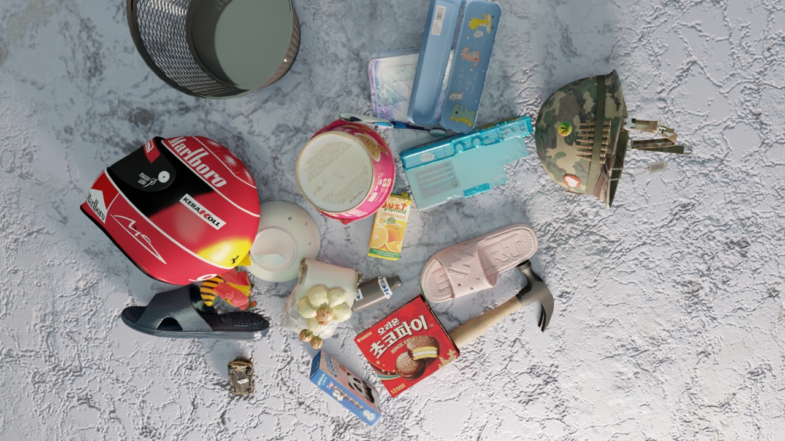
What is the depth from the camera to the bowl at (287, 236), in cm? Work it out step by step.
Opposite edges: (281, 200), (281, 282)
Real span across the view: about 14.9 cm
Span in the image = 282 - 200 = 82 px
Focal length: about 560 px
Distance from the camera = focal length * real span / span in the image = 560 * 14.9 / 82 = 101.8 cm
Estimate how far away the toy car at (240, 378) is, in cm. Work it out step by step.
Opposite edges: (240, 357), (240, 395)
Real span across the view: about 7.3 cm
Span in the image = 395 - 357 = 38 px
Distance from the camera = focal length * real span / span in the image = 560 * 7.3 / 38 = 107.6 cm
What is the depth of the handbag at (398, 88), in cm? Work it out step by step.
Opposite edges: (368, 76), (449, 76)
Real span across the view: about 14.0 cm
Span in the image = 449 - 368 = 81 px
Distance from the camera = focal length * real span / span in the image = 560 * 14.0 / 81 = 96.8 cm
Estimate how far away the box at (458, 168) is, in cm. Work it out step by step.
Opposite edges: (403, 169), (533, 130)
Real span across the view: about 23.8 cm
Span in the image = sqrt((533 - 403)^2 + (169 - 130)^2) = 136 px
Distance from the camera = focal length * real span / span in the image = 560 * 23.8 / 136 = 98.0 cm
